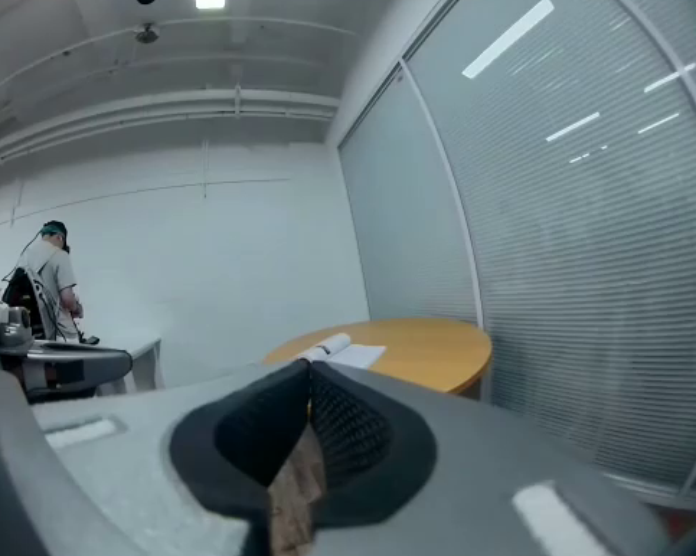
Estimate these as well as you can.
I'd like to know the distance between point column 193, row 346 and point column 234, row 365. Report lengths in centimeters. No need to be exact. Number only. 40
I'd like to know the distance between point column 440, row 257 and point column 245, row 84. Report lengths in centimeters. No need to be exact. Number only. 269
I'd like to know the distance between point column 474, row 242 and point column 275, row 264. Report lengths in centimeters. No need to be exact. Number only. 162
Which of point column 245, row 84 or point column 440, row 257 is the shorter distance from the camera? point column 440, row 257
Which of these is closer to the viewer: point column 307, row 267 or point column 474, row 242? point column 474, row 242
